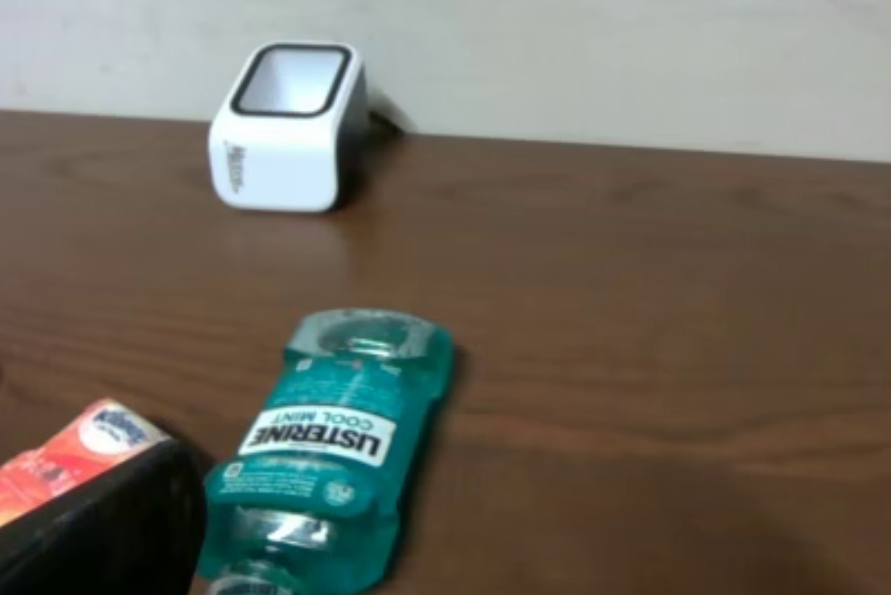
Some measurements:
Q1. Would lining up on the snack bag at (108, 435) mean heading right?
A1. no

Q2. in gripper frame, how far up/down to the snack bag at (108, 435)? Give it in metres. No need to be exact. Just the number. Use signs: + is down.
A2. 0.11

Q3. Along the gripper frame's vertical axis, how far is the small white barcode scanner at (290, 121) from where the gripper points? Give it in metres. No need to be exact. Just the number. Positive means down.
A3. 0.05

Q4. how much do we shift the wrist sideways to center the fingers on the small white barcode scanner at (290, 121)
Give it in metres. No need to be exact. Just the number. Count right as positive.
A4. -0.18

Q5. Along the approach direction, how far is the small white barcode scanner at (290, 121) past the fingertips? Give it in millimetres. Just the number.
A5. 393

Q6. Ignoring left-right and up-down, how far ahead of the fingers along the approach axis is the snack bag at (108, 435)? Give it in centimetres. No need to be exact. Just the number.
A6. 15

